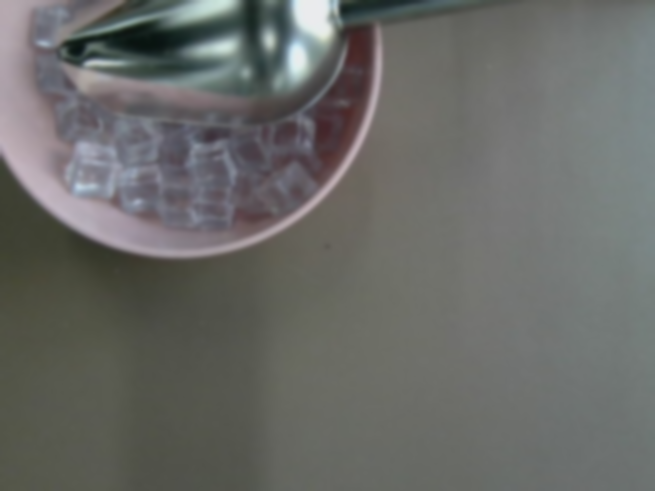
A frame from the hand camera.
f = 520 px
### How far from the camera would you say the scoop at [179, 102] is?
It's roughly 0.270 metres from the lens.

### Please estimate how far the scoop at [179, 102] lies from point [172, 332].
0.159 metres

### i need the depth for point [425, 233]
Depth: 0.354 metres.

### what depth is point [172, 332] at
That's 0.355 metres.

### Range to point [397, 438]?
It's 0.352 metres away.

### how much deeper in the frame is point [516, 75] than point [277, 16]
I'd say 0.114 metres.

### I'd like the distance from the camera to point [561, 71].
Approximately 0.354 metres.

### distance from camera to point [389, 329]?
It's about 0.353 metres away.

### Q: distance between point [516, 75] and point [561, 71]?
Around 0.031 metres.

